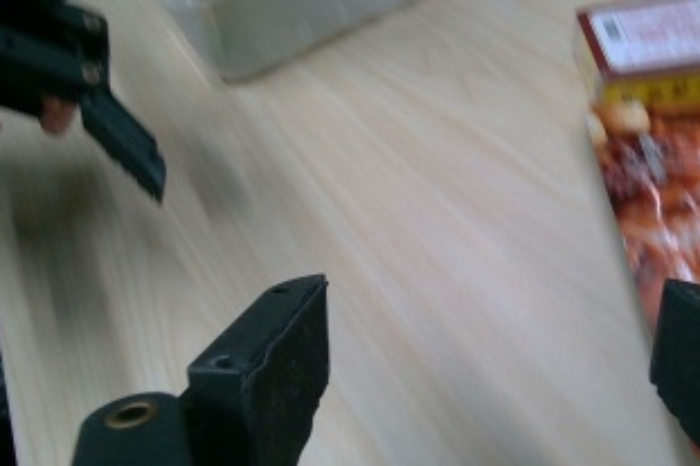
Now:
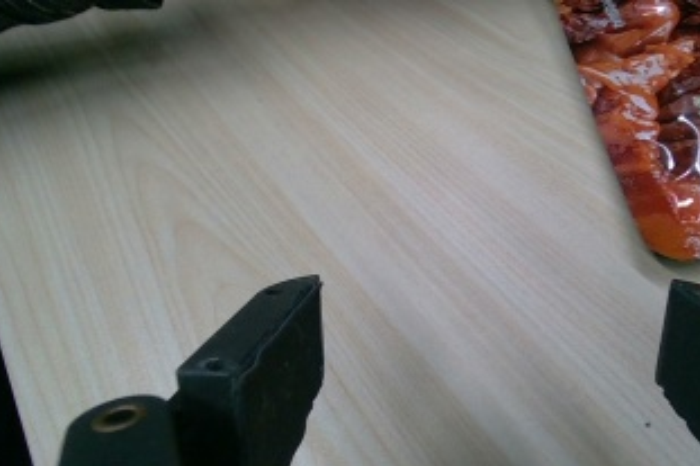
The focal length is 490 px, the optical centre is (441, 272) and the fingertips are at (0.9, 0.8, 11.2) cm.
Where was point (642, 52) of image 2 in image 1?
[686, 211]
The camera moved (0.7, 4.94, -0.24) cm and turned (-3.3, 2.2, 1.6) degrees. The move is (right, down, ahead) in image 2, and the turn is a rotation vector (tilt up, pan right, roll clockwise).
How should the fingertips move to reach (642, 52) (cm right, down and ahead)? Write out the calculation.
In image 1: (686, 211)
Lens distortion: small
Corrected for the turn = (686, 211) rotated by (3.3, -2.2, -1.6) degrees = (663, 177)
Parallax in y = 177 − 52 = 125 px
Pixels from centre = 177 − 272 = -95 px
Depth = (focal length × move down − pixels from centre × move ahead) / parallax = (490 × 4.94 − (-95) × (-0.24)) / 125 = (2420.6 − 22.8) / 125 = 2397.8 / 125 = 19.2 cm
Right of the camera = (x − centre x) × depth / focal length = (642 − 441) × 19.2 / 490 = 7.9 cm
Down from the camera = (y − centre y) × depth / focal length = (52 − 272) × 19.2 / 490 = -8.6 cm
Offset = (right, down, depth) − fingertips = (7.9, -8.6, 19.2) − (0.9, 0.8, 11.2) = (7.0, -9.4, 8.0) cm
Between the fingers? no
